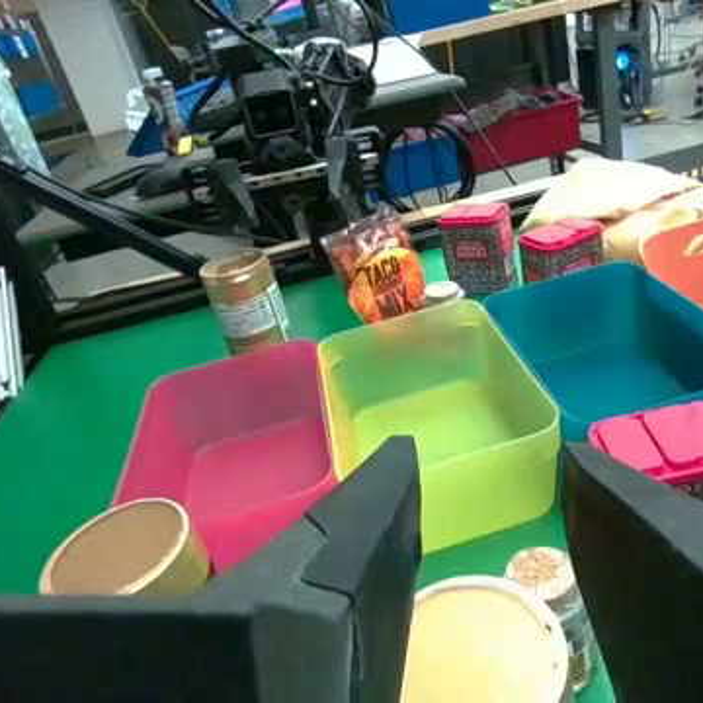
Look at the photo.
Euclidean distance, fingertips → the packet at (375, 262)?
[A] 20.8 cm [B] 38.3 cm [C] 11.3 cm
[B] 38.3 cm
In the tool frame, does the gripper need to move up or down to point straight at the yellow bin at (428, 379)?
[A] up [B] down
[B] down
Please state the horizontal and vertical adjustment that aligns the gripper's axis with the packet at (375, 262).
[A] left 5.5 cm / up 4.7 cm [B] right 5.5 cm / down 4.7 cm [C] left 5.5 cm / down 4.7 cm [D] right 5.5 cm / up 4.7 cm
[C] left 5.5 cm / down 4.7 cm
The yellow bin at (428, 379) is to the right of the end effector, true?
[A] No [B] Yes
[A] No
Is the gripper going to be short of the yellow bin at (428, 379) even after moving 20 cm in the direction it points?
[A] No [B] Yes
[B] Yes
